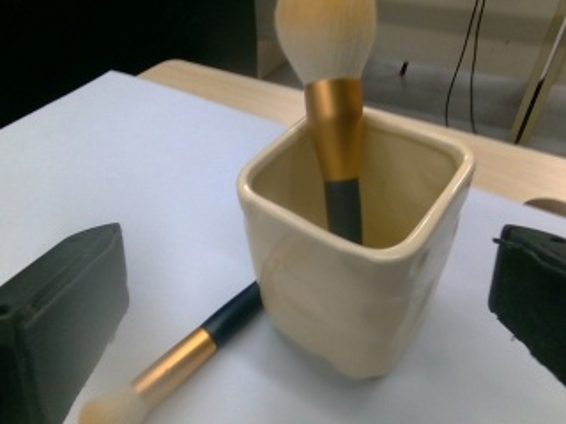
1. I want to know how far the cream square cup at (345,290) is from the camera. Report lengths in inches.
5.7 inches
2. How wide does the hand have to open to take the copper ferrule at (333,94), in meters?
0.023 meters
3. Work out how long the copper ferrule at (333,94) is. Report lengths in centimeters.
4.4 centimeters
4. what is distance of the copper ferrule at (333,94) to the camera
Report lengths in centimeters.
16.7 centimeters
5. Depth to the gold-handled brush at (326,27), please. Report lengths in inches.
6.1 inches
